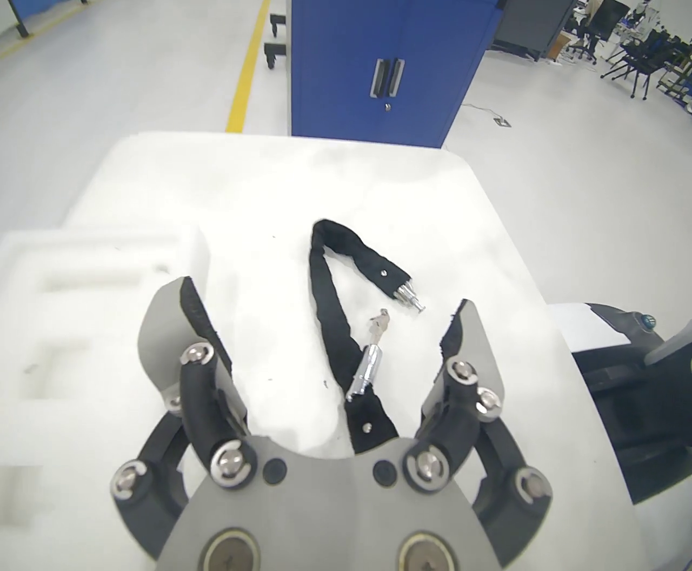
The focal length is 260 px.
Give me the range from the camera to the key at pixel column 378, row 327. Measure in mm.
267 mm
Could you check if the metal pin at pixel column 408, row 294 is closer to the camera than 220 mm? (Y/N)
N
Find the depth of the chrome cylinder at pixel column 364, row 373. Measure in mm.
215 mm
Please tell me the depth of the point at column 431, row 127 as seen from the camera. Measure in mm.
973 mm
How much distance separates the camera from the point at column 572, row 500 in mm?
202 mm
